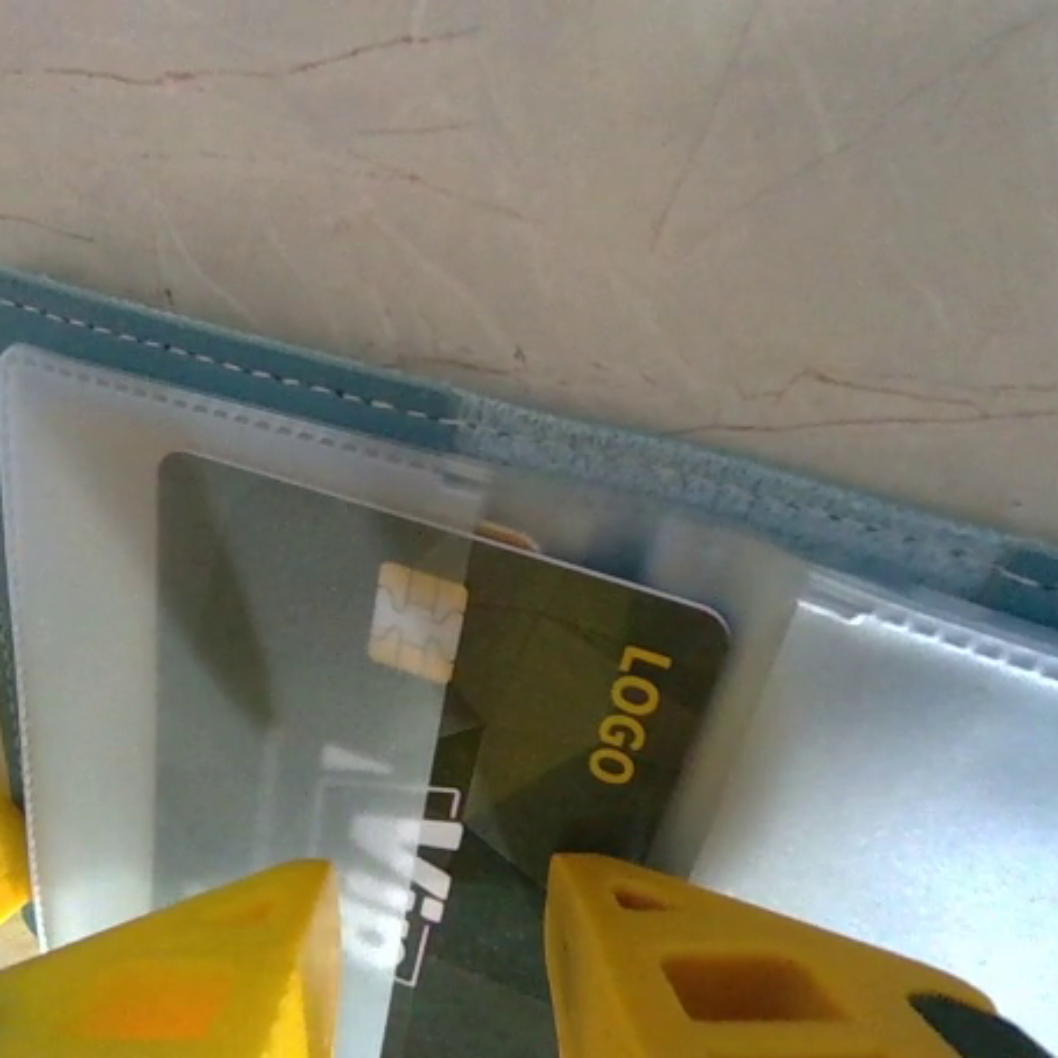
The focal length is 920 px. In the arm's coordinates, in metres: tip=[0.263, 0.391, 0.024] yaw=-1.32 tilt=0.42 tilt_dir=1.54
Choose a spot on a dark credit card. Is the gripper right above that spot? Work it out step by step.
Dark credit card: at (576, 679)
Where the gripper would land: (460, 878)
Offset right in the picture ≈ 0.012 m
Offset up in the picture ≈ 0.026 m
Picture right, in the arm's axes = (cos(yaw), sin(yaw)) = (cos(-1.32), sin(-1.32)) = (0.248, -0.969)
Picture up, in the arm's axes = (-sin(yaw), cos(yaw)) = (0.969, 0.248)
Move = offset right × picture right + offset up × picture up = 0.012 × (0.248, -0.969) + 0.026 × (0.969, 0.248) = (0.028, -0.005) m
New position = tip + move = (0.263, 0.391) + (0.028, -0.005) = (0.291, 0.386) m
Distance to move = √(0.028² + (-0.005)²) = 0.028 m
Lined up (within 0.02 m)? 0.028 ≥ 0.02, so no
